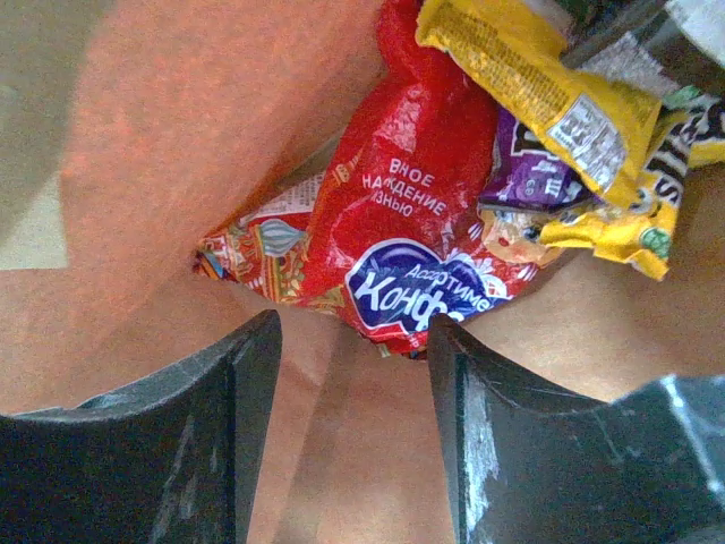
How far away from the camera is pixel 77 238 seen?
160 mm

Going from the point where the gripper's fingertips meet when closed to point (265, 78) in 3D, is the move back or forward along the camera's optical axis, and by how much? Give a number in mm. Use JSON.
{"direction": "forward", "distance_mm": 33}

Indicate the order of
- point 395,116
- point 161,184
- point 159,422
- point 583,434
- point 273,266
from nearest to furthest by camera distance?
1. point 583,434
2. point 159,422
3. point 161,184
4. point 395,116
5. point 273,266

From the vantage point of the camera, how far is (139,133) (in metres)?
0.145

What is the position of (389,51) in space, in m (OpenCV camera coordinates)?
(0.009, -0.107, 0.218)

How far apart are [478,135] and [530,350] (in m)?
0.140

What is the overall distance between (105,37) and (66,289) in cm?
10.8

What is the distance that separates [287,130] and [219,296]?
0.368 ft

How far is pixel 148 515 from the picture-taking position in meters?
0.066

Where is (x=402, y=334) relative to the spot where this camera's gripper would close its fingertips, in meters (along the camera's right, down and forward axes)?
(0.022, 0.022, 0.111)

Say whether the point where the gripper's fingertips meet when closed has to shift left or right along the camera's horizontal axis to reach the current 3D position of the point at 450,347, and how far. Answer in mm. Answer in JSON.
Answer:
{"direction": "right", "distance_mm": 23}

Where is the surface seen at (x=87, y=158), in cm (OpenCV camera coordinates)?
(-8.7, -3.4, 13.5)

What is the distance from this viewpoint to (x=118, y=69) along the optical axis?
120 mm

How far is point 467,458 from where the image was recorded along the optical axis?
9.4 centimetres

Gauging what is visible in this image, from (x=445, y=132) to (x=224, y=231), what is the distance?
147mm

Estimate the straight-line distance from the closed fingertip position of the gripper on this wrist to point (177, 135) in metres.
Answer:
0.096

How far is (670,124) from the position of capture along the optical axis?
0.739 feet

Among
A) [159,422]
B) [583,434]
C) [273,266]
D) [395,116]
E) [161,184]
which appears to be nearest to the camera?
[583,434]

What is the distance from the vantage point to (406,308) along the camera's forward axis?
0.252 meters

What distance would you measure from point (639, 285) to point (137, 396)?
264 millimetres

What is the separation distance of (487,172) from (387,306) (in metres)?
0.092

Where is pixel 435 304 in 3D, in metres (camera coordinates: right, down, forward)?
(0.037, 0.020, 0.256)

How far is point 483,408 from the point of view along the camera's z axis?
81 mm

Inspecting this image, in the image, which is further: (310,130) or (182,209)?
(310,130)

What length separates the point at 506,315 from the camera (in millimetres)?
300

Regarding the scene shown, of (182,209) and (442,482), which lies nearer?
(182,209)

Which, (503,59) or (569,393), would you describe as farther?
(503,59)
